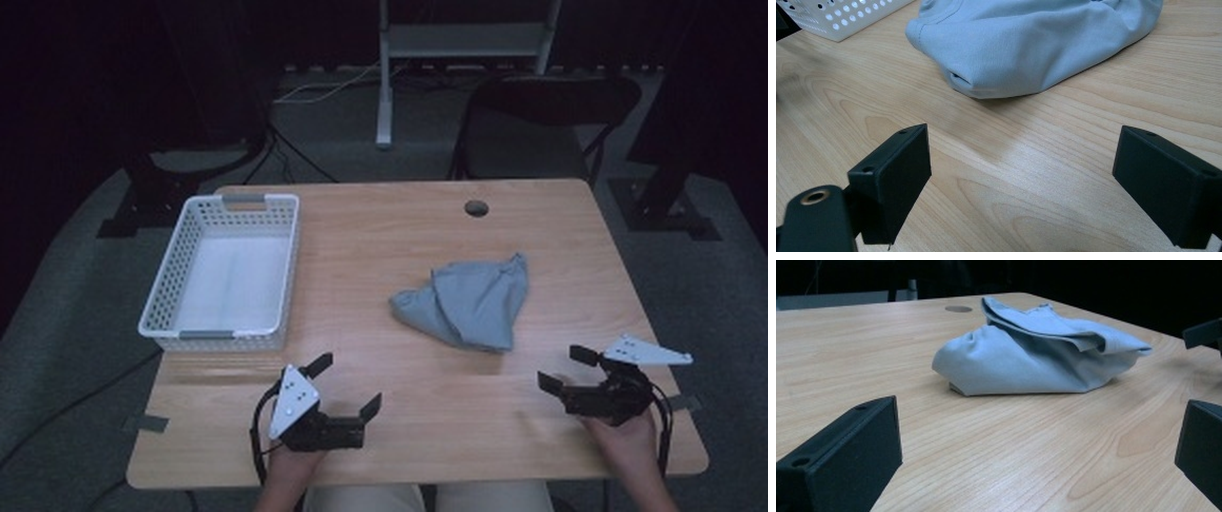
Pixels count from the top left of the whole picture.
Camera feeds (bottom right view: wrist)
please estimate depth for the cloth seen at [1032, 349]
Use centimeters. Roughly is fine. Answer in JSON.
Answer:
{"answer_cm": 27}
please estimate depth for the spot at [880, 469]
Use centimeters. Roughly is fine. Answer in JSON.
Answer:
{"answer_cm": 8}
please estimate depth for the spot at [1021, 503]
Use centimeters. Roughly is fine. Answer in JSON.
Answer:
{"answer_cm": 16}
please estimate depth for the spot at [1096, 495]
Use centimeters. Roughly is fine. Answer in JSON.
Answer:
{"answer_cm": 17}
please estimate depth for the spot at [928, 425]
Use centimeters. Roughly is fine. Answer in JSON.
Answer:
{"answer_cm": 21}
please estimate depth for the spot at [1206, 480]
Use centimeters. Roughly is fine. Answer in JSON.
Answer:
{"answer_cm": 8}
